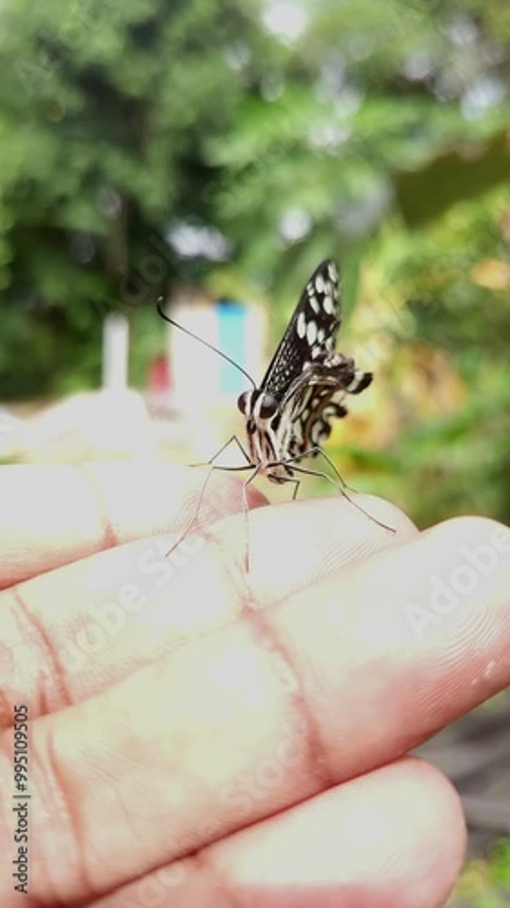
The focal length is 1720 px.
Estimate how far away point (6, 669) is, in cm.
17.4
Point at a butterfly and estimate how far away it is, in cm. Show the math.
Pixel: (296, 391)
Edge pixels: (245, 514), (336, 267)
Size in the image = √((336 − 245)² + (514 − 267)²) = 263 px
Real size ≈ 2.9 cm
Distance from the camera = focal length × real size ÷ size in the image = 1720 × 2.9 ÷ 263 = 19.0 cm
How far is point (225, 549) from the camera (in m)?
0.174
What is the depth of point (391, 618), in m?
0.156
